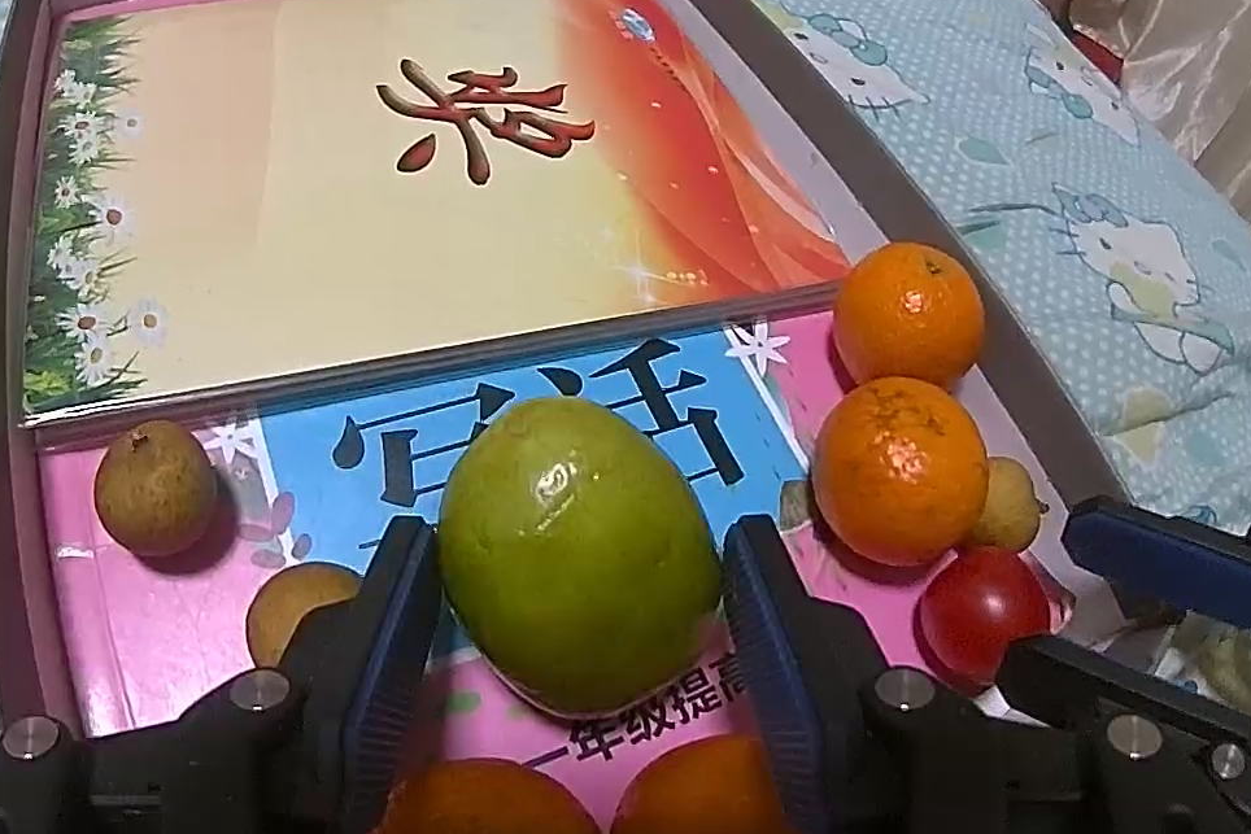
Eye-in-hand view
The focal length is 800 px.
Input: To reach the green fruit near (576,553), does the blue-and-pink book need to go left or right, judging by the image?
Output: Right.
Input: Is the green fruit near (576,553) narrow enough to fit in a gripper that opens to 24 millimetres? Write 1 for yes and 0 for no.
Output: 0
